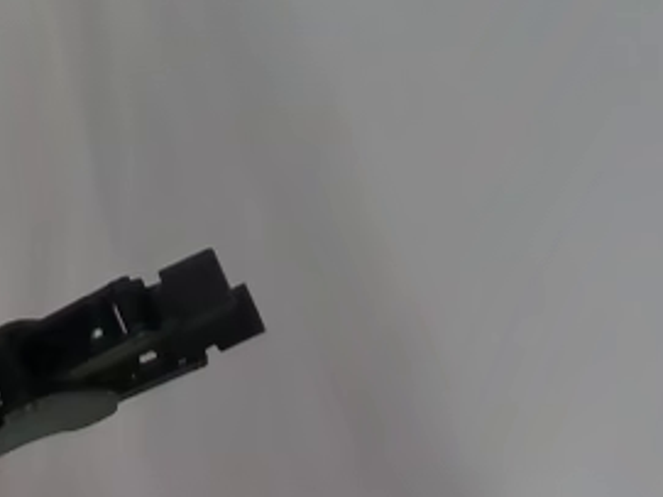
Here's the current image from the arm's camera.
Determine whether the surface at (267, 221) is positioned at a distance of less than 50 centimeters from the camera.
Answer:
Nope.
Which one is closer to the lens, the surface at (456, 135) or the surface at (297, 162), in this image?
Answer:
Pretty sure it's the surface at (456, 135).
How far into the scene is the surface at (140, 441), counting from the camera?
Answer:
Its depth is about 136.4 centimeters.
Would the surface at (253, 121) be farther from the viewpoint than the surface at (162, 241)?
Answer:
Nope.
